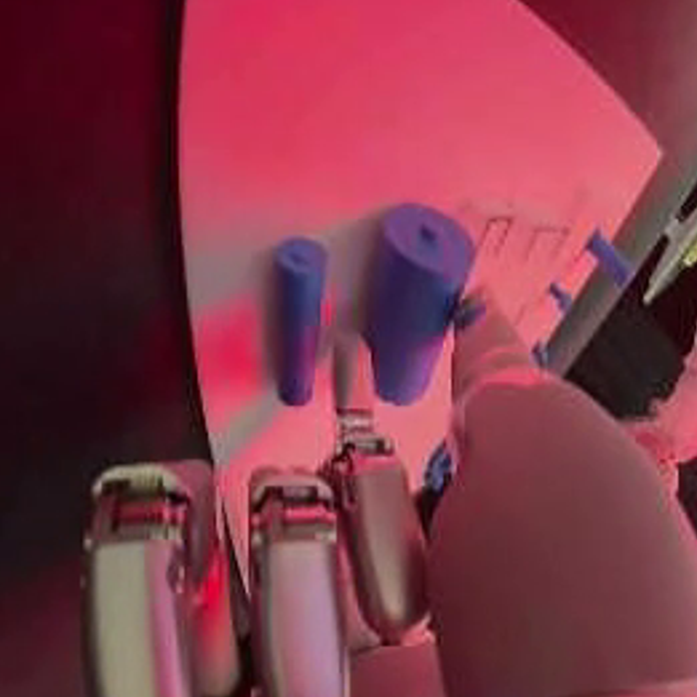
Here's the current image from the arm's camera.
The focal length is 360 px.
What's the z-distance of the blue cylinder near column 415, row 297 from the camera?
about 0.114 metres

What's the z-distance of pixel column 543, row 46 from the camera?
about 0.111 metres

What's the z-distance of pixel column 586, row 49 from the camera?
about 0.122 metres

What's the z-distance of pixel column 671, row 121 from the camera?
about 0.221 metres

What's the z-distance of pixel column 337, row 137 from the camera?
about 0.097 metres

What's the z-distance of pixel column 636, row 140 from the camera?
about 0.202 metres

